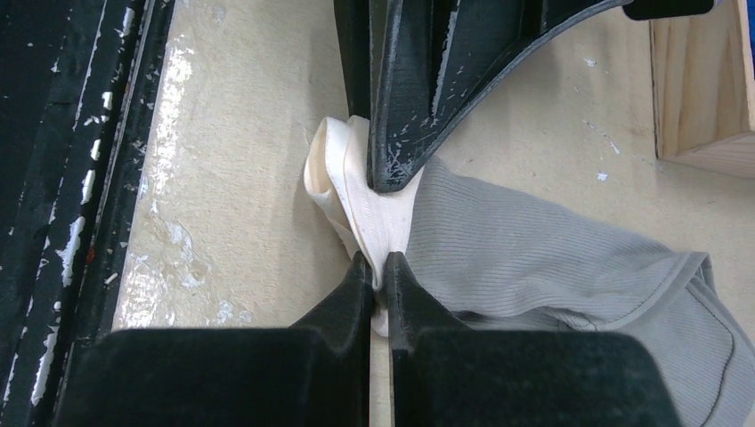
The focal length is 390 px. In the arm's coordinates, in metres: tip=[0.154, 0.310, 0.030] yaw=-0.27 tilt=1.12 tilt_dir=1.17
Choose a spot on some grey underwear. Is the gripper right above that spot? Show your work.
Grey underwear: pixel (552, 258)
Going straight down, the gripper lands at: (366, 265)
Offset right in the picture ~ 0.091 m
Offset up in the picture ~ 0.005 m
Picture right, in the arm's axes = (cos(yaw), sin(yaw)) = (cos(-0.27), sin(-0.27)) = (0.964, -0.267)
Picture up, in the arm's axes = (-sin(yaw), cos(yaw)) = (0.267, 0.964)
Move = offset right * picture right + offset up * picture up = 0.091 * (0.964, -0.267) + 0.005 * (0.267, 0.964) = (0.089, -0.019) m
Target = tip + move = (0.154, 0.310) + (0.089, -0.019) = (0.243, 0.291) m
Length of the move = sqrt(0.089**2 + (-0.019)**2) = 0.091 m
Lined up (within 0.02 m)? 0.091 >= 0.02, so no
